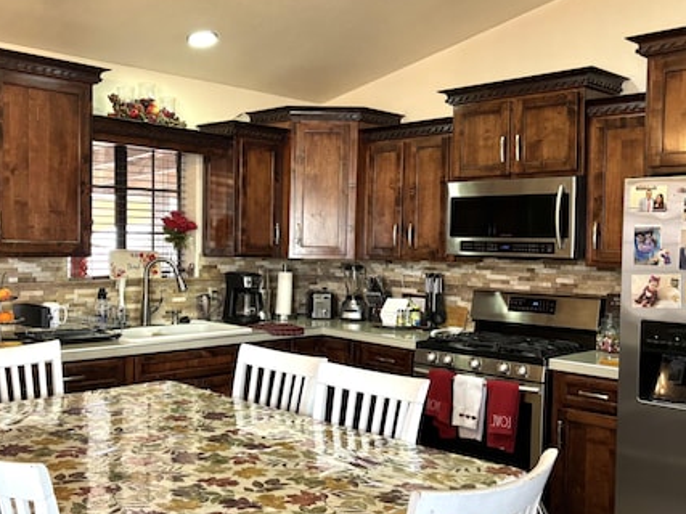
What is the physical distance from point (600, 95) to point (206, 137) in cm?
224

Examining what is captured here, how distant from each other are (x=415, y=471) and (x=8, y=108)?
107 inches

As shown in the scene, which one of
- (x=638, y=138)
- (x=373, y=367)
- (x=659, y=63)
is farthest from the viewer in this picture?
(x=373, y=367)

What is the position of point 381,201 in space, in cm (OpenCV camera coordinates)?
(24, -35, 489)

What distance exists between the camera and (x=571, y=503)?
11.8ft

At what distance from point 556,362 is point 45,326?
2454 millimetres

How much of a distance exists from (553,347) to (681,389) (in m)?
0.97

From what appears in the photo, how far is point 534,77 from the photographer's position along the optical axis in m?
4.01

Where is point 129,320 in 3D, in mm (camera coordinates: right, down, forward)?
(-1254, 372, 4449)

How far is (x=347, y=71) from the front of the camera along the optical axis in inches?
197

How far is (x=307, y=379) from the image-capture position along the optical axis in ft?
8.70

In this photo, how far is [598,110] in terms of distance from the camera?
389 centimetres

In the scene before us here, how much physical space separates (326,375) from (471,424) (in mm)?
1498

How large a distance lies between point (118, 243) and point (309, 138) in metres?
1.35

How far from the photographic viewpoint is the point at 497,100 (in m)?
4.22

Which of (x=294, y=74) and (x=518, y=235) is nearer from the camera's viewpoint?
(x=518, y=235)

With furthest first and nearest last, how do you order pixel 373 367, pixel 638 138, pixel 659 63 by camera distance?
pixel 373 367
pixel 638 138
pixel 659 63

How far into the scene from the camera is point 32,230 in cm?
367

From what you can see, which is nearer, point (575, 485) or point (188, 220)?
point (575, 485)

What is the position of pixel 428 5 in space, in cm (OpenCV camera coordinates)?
(45, -134, 420)

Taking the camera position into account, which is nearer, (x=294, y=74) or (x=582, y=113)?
(x=582, y=113)

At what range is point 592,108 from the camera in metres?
3.91

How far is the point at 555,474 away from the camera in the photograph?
12.0 feet
